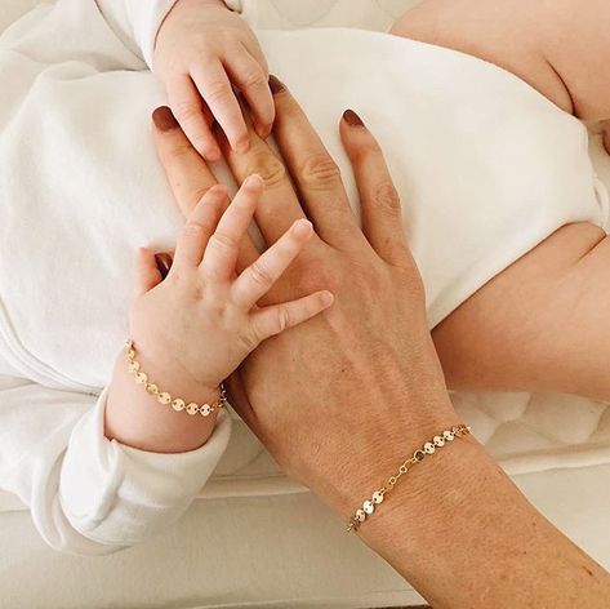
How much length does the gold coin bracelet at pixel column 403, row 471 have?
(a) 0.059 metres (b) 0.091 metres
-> a
